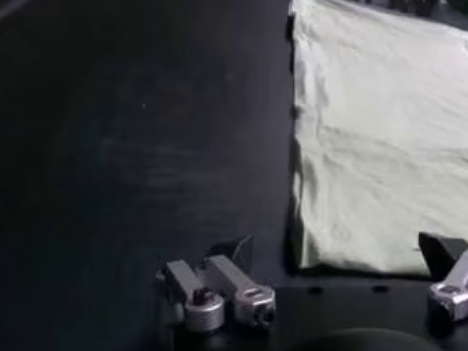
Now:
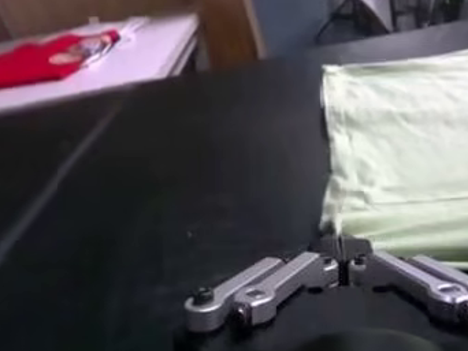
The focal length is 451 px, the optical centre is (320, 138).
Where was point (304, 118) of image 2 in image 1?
[273, 46]
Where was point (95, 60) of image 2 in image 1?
out of view
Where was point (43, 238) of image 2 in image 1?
out of view
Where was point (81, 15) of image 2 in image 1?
out of view
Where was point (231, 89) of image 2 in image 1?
out of view
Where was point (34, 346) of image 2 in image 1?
out of view
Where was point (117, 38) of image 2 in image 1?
out of view
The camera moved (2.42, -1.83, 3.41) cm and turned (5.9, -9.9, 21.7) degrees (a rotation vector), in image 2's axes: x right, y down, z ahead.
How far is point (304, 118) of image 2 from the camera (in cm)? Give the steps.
Same point in image 1: (273, 46)
Lens distortion: small
With the camera's turn undone = (273, 46) rotated by (-5.9, 9.9, -21.7) degrees = (328, 102)
Parallax in x = 328 - 304 = 24 px
Pixels from centre = 328 - 320 = 8 px
Depth = (focal length * move right - pixels from centre * move ahead) / parallax = (451 * 2.42 - 8 * 3.41) / 24 = (1091.42 - 27.28) / 24 = 1064.14 / 24 = 44.3 cm
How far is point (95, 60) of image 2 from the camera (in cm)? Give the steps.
Same point in image 1: out of view, so can't triangulate
Estimated depth ≈ 79.0 cm
